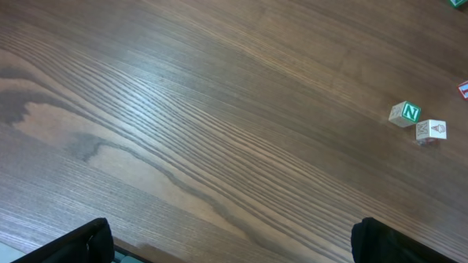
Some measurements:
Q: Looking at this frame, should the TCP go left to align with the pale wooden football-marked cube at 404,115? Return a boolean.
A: false
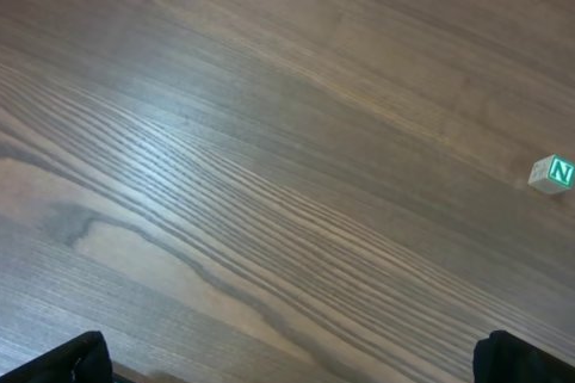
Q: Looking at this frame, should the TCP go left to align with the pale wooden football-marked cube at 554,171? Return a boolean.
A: false
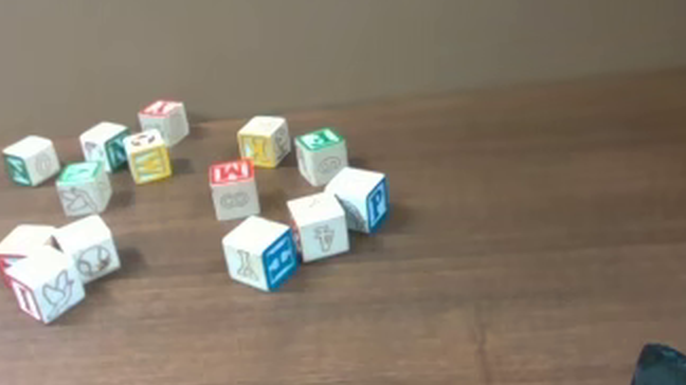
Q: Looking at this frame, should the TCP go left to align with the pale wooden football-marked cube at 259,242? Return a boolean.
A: true
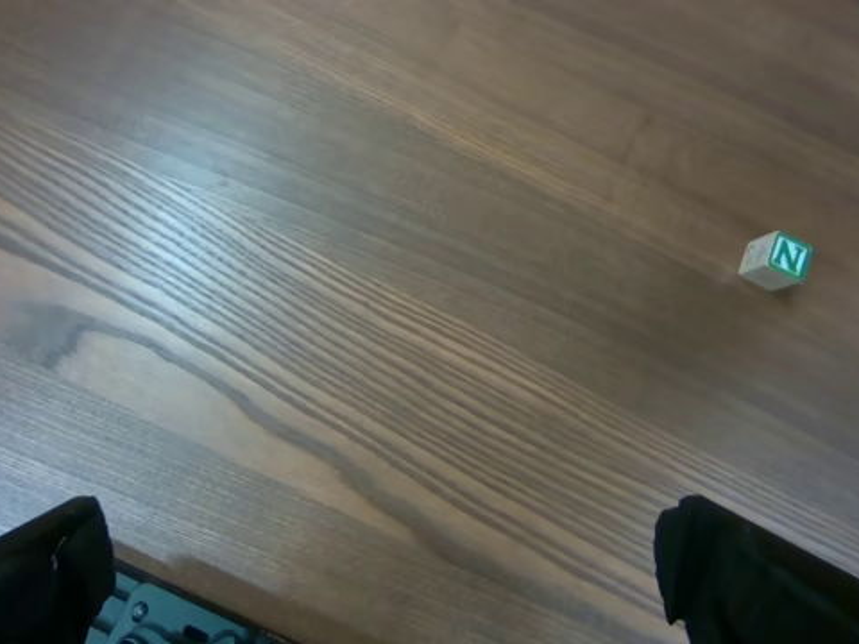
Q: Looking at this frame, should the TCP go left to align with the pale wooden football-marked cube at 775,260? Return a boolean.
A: false
